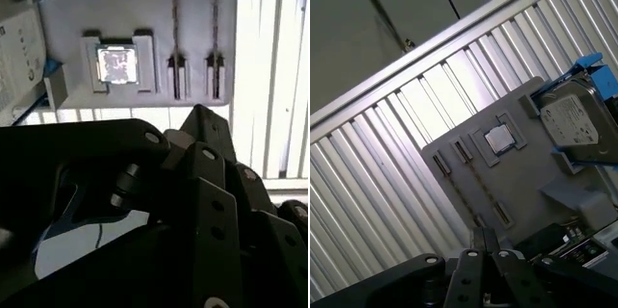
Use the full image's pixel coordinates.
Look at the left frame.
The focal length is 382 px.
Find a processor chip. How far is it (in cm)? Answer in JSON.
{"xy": [116, 65], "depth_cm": 34.6}
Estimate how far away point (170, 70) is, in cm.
34.6
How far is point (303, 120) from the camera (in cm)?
39.3
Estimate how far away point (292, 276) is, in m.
0.078
